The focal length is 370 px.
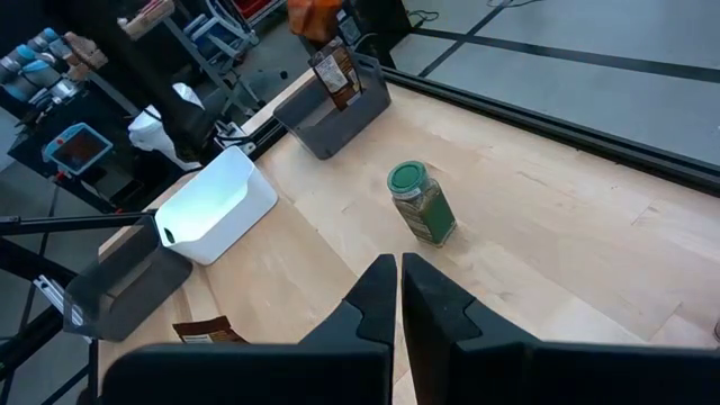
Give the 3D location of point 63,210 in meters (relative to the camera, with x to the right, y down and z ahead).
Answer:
(-2.814, 0.054, 3.414)

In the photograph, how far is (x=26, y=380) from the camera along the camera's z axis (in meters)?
2.161

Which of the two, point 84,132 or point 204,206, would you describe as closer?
point 204,206

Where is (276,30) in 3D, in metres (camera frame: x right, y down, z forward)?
(-0.887, -1.818, 3.787)

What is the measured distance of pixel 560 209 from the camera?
0.399m

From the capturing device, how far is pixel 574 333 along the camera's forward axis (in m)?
0.323

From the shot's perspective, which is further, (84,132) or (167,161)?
(167,161)

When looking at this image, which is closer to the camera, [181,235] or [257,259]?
[257,259]

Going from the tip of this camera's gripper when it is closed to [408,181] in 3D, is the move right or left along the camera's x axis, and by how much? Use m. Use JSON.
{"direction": "right", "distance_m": 0.039}

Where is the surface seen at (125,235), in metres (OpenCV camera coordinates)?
(-0.447, 0.058, 0.686)

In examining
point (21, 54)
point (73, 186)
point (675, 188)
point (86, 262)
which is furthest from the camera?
point (86, 262)

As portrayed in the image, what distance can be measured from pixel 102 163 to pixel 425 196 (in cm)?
266.5

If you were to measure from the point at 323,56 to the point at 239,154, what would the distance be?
0.763 feet

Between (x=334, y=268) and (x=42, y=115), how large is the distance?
253.7cm

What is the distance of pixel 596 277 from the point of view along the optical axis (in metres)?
0.343

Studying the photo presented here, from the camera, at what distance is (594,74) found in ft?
5.311

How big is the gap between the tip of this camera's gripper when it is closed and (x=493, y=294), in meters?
0.306

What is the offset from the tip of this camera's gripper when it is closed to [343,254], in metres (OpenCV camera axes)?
(-0.035, 0.050, 0.395)

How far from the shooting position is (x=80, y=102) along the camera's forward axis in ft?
7.102

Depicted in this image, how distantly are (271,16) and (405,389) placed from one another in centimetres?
409.9

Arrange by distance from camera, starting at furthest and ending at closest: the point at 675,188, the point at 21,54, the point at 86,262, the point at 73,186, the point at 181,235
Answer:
the point at 86,262 → the point at 73,186 → the point at 21,54 → the point at 181,235 → the point at 675,188

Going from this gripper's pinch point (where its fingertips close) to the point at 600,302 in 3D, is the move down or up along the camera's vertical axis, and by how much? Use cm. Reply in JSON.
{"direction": "down", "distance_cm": 6.9}

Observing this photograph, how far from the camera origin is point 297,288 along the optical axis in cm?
50.5

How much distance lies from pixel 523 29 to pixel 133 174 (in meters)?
2.665

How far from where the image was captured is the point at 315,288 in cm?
49.1

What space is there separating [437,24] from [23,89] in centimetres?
262.6

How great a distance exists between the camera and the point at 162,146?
6.931 ft
